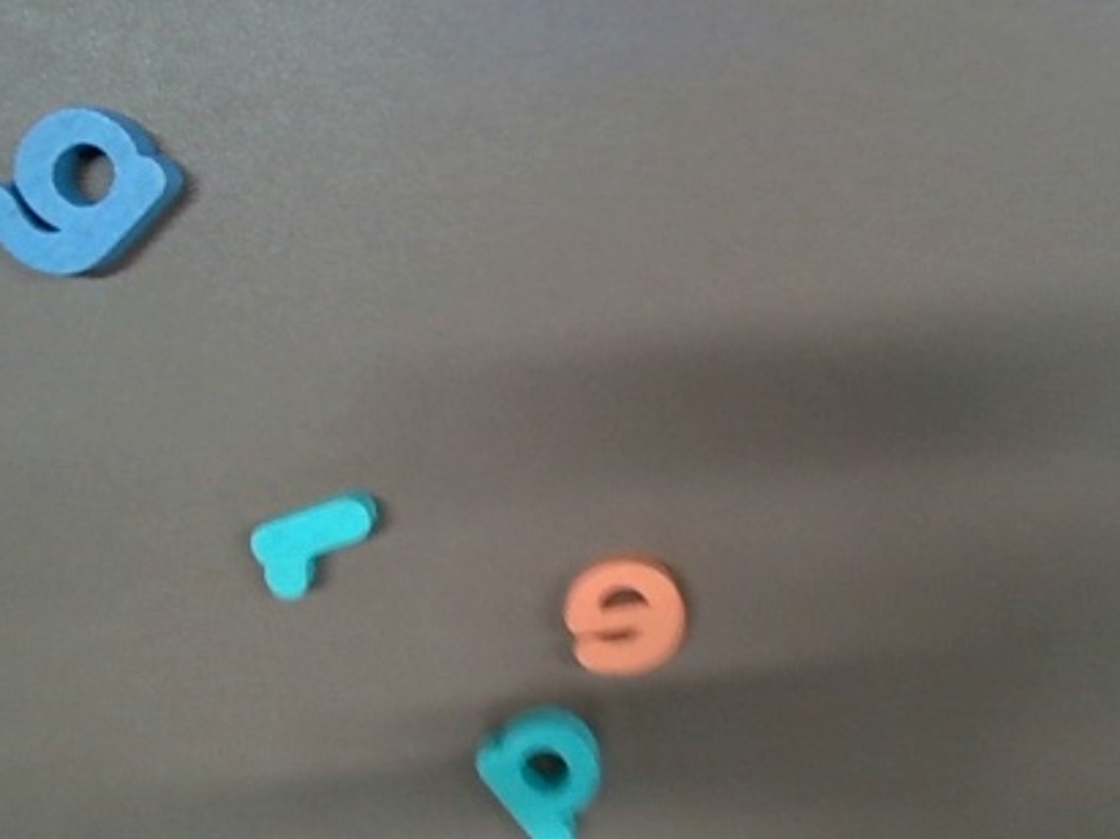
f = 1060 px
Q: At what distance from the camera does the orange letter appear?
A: 0.230 m
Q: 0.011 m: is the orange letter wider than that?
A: Yes
